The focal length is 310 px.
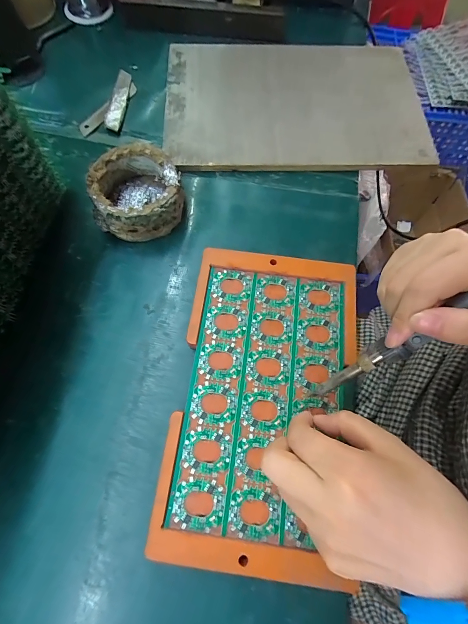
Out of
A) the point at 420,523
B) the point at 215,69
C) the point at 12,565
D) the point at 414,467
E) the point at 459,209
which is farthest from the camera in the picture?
the point at 459,209

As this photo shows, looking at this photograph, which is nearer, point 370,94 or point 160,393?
point 160,393

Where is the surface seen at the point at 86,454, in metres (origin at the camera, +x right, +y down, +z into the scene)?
(-0.112, 0.108, 0.239)

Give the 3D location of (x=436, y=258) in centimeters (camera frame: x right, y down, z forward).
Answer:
(12.1, -3.2, 18.8)

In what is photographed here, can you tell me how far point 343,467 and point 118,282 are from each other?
23.6 cm

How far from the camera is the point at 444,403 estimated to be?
30.7cm

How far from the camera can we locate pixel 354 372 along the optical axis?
0.732 ft

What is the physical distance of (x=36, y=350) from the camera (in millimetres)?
269

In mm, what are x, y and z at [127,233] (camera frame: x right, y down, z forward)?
(-100, -74, 295)

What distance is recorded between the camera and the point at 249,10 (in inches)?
15.41

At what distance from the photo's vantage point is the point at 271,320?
27.2 centimetres

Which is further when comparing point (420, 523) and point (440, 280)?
point (440, 280)

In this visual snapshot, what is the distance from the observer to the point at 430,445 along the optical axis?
0.955ft

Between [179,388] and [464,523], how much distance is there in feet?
0.646

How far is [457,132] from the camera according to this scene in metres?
0.864

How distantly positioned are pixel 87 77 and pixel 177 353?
1.253 feet

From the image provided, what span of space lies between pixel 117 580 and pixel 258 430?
0.137 meters

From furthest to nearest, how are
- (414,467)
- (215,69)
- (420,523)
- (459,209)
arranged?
(459,209)
(215,69)
(414,467)
(420,523)

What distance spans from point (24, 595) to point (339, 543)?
0.210 m

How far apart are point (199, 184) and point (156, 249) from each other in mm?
87

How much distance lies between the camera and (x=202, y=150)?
0.340 metres

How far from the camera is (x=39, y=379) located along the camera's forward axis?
0.849 feet
